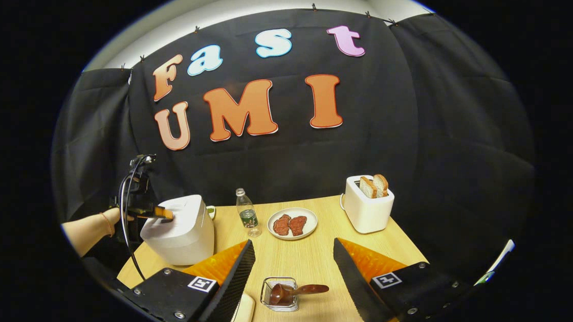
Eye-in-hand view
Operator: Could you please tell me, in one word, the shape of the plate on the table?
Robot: Round
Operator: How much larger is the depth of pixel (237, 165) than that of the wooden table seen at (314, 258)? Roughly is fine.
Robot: ~43 centimetres
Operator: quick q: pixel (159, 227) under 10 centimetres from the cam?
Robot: nope
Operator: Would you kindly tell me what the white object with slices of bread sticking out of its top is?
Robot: It is a toaster.
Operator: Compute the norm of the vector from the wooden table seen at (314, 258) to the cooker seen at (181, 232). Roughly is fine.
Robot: ~39 centimetres
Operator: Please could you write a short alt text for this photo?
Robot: A fisheye view from between two gripper fingers shows kitchen items on a wooden table in front of a black curtain with colourful letters.
